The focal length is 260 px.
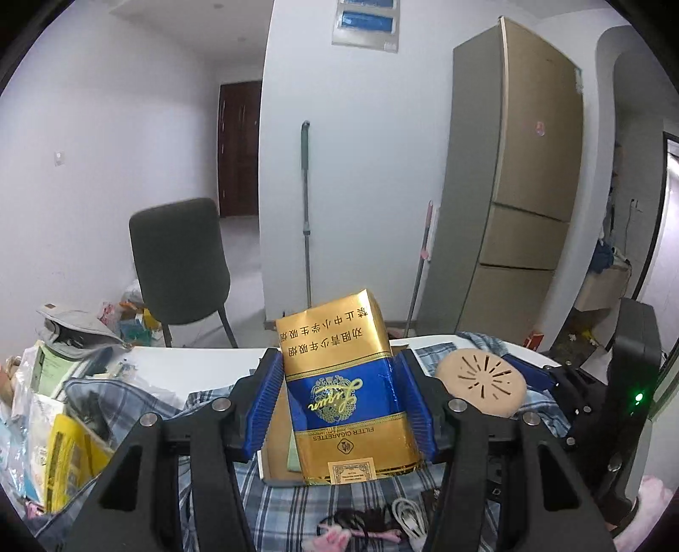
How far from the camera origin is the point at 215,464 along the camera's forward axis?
5.0 centimetres

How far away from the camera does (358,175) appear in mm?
1199

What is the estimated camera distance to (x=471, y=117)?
855 millimetres

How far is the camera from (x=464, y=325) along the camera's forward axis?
3.561 ft

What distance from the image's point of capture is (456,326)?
1.111 m

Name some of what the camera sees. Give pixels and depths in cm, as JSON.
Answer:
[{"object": "gold-and-blue cigarette carton", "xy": [346, 395], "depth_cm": 10.4}]

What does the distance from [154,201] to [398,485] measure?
270.2 cm

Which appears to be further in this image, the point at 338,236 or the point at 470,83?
the point at 338,236

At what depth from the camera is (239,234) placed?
124.72 inches

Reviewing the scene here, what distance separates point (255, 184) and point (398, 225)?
2.914m

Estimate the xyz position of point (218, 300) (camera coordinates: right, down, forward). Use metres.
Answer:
(-0.542, 0.061, 1.080)

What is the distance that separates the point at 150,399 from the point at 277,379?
0.254 meters

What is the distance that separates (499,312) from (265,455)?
115.9cm

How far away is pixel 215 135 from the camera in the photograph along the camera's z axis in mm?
3080

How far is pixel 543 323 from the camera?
1242mm

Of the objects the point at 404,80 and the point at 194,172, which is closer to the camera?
the point at 404,80

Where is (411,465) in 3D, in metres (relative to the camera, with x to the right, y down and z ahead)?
(0.029, 0.071, 0.084)

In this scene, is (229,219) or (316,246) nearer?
(316,246)
